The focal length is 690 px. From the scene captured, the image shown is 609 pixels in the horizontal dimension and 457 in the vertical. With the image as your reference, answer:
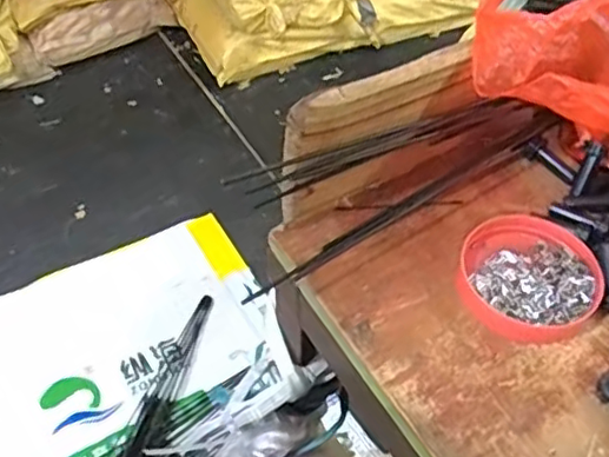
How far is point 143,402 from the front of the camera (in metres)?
1.198

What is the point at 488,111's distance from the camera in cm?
48.1

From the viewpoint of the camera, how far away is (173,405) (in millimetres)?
1187

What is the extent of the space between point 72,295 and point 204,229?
0.287 metres

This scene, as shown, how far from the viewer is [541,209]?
0.455 m

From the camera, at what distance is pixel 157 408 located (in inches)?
46.63

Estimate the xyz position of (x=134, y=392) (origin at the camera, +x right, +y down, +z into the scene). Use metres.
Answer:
(-0.293, 0.283, 1.210)

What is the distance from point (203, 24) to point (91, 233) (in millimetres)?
596

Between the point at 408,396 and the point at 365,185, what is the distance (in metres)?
0.151

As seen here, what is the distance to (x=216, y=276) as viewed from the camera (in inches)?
54.05

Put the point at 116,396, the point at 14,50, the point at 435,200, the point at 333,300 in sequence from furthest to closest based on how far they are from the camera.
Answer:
the point at 14,50 > the point at 116,396 > the point at 435,200 > the point at 333,300

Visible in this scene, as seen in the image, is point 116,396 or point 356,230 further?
point 116,396

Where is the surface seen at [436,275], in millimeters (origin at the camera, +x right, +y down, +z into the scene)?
(80, 28, 420)

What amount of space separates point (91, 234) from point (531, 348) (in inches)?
47.18

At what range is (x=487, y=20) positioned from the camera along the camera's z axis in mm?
424

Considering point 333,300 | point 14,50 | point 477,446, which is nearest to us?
point 477,446

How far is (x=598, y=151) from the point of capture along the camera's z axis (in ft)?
1.470

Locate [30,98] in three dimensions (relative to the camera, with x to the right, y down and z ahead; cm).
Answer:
(-69.0, -32.8, 173.7)

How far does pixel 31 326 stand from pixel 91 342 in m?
0.124

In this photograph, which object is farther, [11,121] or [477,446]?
[11,121]

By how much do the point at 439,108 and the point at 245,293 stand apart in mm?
951

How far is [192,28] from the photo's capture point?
5.657 ft
